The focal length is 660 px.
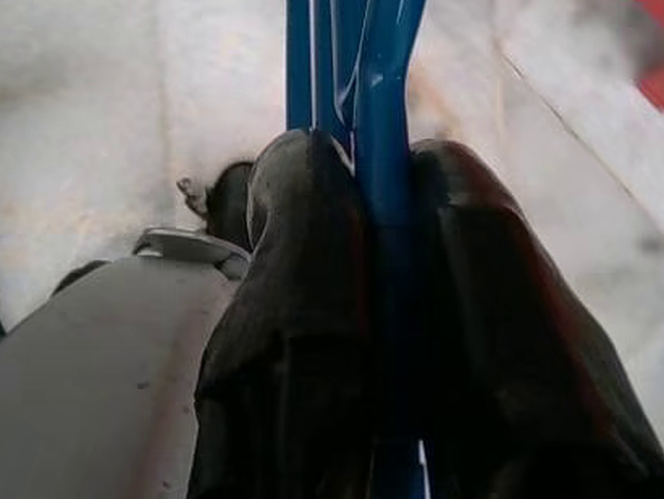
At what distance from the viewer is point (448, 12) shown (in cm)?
57.5

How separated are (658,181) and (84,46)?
0.55 metres

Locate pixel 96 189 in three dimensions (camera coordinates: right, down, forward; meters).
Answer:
(-0.223, -0.057, 0.602)

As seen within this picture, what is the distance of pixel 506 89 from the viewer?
0.59 m

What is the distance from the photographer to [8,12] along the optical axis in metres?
0.57

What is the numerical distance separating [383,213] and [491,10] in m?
0.56

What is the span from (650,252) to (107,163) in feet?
1.72

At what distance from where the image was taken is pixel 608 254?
636 millimetres

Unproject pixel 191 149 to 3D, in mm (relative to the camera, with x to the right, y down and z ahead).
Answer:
(-132, -94, 598)

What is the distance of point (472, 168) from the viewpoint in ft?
0.26

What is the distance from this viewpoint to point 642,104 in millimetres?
606

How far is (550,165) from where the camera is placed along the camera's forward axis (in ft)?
2.01

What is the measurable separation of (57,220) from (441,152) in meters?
0.59

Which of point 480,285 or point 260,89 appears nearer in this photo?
point 480,285

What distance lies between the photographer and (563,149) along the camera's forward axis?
0.61 meters

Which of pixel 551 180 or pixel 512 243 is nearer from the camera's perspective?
pixel 512 243

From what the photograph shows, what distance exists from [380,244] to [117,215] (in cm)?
57.2

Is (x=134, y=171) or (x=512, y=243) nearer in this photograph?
(x=512, y=243)

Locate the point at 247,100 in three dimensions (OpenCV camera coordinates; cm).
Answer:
(-7.8, -13.8, 58.9)

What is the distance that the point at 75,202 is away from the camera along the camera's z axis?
23.79 inches

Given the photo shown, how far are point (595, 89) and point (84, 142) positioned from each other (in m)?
0.48
